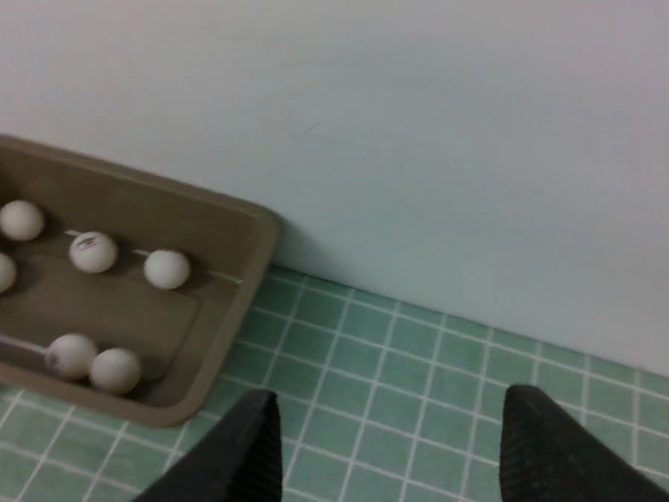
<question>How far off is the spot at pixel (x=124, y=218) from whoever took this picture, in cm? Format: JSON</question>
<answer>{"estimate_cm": 68.2}</answer>
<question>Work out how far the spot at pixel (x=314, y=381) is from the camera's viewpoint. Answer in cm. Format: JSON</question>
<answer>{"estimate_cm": 62.6}</answer>
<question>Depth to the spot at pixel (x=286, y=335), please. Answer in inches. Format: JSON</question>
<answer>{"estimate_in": 25.8}</answer>
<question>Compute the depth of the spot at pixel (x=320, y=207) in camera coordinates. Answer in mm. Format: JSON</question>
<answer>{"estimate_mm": 614}</answer>
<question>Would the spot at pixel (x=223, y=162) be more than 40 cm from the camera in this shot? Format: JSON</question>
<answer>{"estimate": true}</answer>
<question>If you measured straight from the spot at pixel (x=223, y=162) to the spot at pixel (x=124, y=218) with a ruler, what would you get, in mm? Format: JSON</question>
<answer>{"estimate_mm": 140}</answer>
